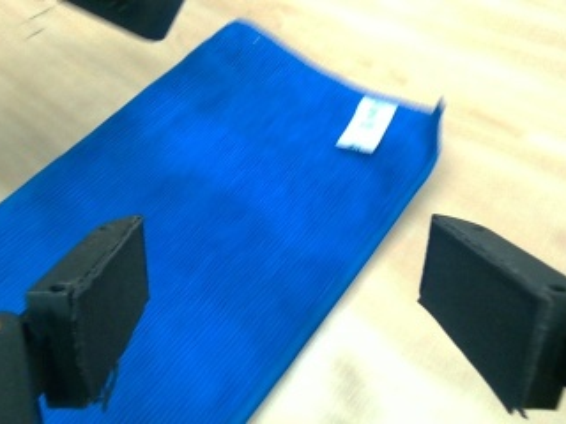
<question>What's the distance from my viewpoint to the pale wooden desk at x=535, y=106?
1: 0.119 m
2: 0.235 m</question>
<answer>2</answer>
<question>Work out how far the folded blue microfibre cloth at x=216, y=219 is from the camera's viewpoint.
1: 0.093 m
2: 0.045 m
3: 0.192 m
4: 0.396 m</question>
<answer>3</answer>
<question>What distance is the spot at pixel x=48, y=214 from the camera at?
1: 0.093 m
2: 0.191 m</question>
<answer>2</answer>
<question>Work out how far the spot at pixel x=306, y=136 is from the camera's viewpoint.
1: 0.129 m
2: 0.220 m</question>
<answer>2</answer>
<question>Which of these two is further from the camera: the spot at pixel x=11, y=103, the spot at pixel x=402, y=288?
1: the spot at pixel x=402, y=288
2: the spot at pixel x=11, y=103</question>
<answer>2</answer>
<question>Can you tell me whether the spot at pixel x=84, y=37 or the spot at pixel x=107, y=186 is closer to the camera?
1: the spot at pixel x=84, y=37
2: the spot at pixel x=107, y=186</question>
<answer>2</answer>
